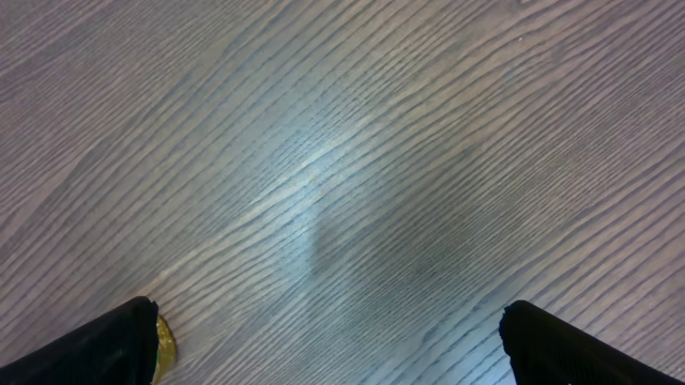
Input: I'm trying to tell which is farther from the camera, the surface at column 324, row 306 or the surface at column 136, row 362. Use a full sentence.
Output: Of the surface at column 324, row 306 and the surface at column 136, row 362, the more distant from the viewpoint is the surface at column 324, row 306.
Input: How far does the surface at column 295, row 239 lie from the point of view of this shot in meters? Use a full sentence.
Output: From where the picture was taken, the surface at column 295, row 239 is about 0.276 meters away.
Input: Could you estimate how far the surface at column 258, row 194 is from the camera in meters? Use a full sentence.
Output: Looking through the camera, the surface at column 258, row 194 is about 0.279 meters away.
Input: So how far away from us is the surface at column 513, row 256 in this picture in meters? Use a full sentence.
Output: Looking through the camera, the surface at column 513, row 256 is about 0.266 meters away.
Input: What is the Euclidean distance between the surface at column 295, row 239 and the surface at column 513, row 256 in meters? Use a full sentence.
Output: The surface at column 295, row 239 and the surface at column 513, row 256 sit about 0.169 meters from each other.
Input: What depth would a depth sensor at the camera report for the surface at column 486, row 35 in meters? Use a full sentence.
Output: The distance from the camera to the surface at column 486, row 35 is 0.271 meters.
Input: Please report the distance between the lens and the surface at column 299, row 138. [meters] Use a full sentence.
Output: The distance between the lens and the surface at column 299, row 138 is 0.278 meters.
